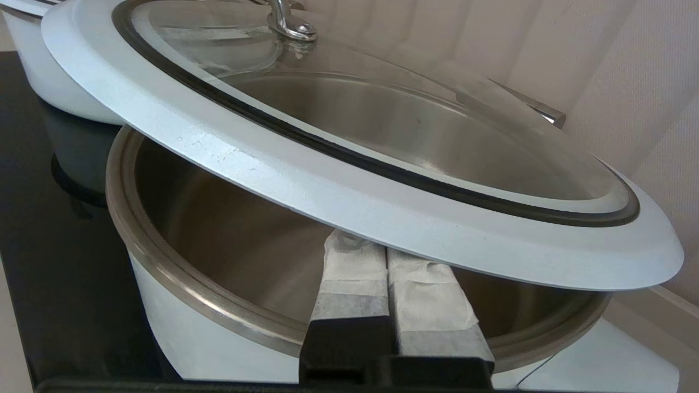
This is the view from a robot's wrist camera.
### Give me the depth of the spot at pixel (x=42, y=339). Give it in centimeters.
About 20.5 centimeters from the camera.

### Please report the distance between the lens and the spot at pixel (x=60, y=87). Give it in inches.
Roughly 14.7 inches.

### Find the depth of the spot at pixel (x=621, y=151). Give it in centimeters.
That's 32.2 centimeters.

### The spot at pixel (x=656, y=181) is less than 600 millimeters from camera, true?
Yes.

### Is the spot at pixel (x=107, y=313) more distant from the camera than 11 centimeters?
Yes.

